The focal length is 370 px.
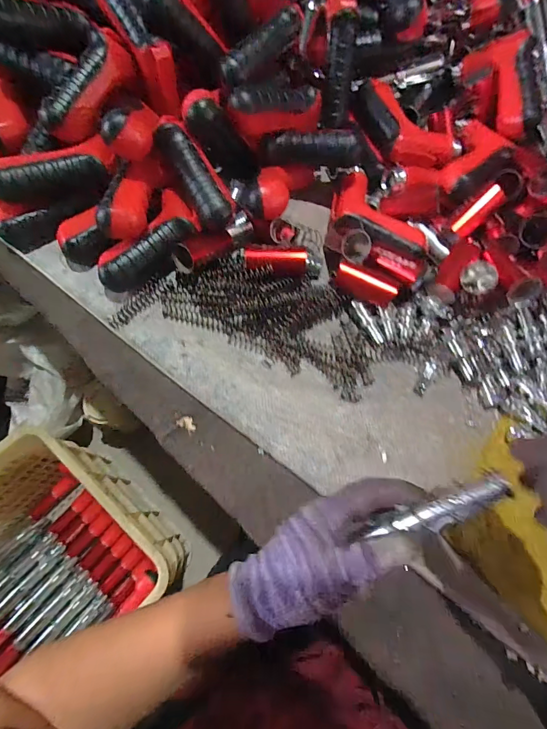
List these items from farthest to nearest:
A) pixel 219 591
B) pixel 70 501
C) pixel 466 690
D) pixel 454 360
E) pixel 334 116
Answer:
pixel 70 501
pixel 334 116
pixel 454 360
pixel 466 690
pixel 219 591

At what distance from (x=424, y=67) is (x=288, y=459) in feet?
1.686

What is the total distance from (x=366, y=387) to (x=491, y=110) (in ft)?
1.242

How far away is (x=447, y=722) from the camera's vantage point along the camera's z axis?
281 mm

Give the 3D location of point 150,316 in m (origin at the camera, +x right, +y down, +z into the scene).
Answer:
(-0.127, -0.049, 0.382)

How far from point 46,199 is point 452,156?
17.63 inches

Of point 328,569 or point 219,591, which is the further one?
point 219,591

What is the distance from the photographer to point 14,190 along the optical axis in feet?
1.165

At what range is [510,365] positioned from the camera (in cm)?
37.3

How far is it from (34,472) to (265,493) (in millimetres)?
615

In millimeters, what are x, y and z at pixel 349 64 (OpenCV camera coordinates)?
(87, -343, 422)

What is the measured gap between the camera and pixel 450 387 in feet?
1.250

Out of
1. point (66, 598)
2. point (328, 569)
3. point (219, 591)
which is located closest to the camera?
point (328, 569)

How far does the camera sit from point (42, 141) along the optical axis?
0.392 metres

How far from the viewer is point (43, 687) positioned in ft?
0.795

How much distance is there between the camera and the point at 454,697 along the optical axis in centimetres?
28.9

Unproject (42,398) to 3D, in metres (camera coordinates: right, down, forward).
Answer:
(-0.459, 0.067, 0.735)

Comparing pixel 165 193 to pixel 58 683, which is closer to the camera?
pixel 58 683

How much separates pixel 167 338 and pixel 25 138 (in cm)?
27.0

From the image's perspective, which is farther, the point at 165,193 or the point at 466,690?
the point at 165,193

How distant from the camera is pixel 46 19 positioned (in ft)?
1.189

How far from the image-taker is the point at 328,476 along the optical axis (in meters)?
0.336

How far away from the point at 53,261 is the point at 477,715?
1.835 ft
